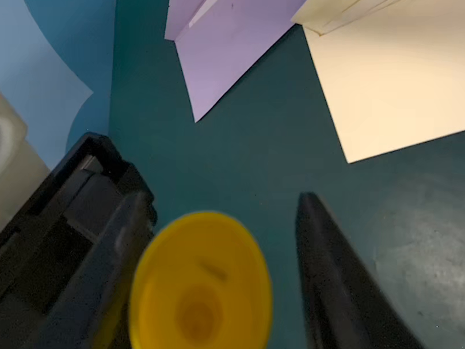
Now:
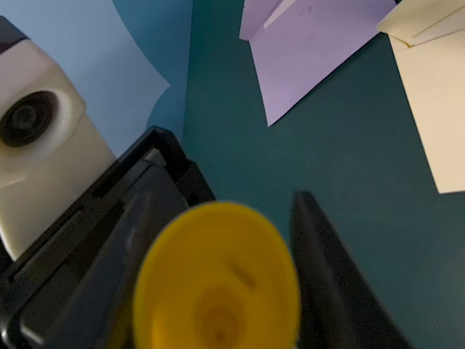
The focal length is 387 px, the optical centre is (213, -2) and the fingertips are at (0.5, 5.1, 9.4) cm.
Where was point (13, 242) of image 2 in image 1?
out of view
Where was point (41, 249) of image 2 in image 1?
out of view
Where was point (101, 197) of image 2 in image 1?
[38, 214]
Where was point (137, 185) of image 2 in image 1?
[81, 197]
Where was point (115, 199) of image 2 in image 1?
[56, 215]
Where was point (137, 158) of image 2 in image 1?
[73, 168]
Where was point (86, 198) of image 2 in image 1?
[21, 218]
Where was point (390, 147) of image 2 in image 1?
[304, 128]
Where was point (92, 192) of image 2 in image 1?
[27, 211]
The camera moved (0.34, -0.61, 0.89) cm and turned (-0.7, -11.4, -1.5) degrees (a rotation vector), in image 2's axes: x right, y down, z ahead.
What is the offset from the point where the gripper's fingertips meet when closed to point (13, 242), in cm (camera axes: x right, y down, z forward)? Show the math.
Same point in image 1: out of view, so can't triangulate
Estimated depth ≈ 13.9 cm
Right of the camera ≈ -7.2 cm
Down from the camera ≈ 8.2 cm
From the fingertips = (right, down, depth) − fingertips = (-7.2, 8.2, 13.9) − (0.5, 5.1, 9.4) = (-7.7, 3.1, 4.5) cm
If I closed now, would that point be between the fingertips? no
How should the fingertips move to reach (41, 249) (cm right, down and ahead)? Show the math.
Same point in image 1: out of view, so can't triangulate
Estimated depth ≈ 13.8 cm
Right of the camera ≈ -6.2 cm
Down from the camera ≈ 8.4 cm
From the fingertips = (right, down, depth) − fingertips = (-6.2, 8.4, 13.8) − (0.5, 5.1, 9.4) = (-6.7, 3.3, 4.4) cm
If I closed now, would that point be between the fingertips? no
